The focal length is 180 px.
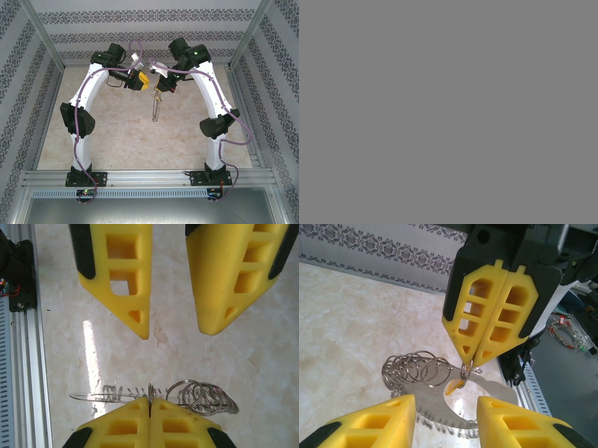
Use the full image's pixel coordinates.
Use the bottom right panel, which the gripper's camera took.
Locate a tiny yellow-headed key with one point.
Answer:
[454, 387]

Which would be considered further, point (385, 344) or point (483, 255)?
point (385, 344)

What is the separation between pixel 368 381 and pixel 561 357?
26.63 inches

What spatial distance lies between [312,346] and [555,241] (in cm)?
47.2

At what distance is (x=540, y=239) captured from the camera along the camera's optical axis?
8.1 cm

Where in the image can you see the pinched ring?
(468, 369)

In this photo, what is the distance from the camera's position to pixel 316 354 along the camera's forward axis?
15.46 inches

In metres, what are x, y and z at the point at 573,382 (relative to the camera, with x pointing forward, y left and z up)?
(0.623, -0.441, -0.156)

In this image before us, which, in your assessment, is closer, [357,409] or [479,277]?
[479,277]

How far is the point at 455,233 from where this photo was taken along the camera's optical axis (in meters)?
0.608

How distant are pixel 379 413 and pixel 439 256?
675mm

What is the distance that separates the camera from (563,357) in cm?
69.8

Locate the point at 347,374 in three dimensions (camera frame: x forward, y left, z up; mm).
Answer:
(389, 208, -79)

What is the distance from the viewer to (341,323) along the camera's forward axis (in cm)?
46.3

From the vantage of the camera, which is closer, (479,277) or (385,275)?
(479,277)

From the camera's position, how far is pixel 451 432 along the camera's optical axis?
1.265ft

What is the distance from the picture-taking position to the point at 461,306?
9.9cm

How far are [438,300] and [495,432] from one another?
2.039 feet

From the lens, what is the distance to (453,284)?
3.64 inches

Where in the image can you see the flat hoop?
[427,399]
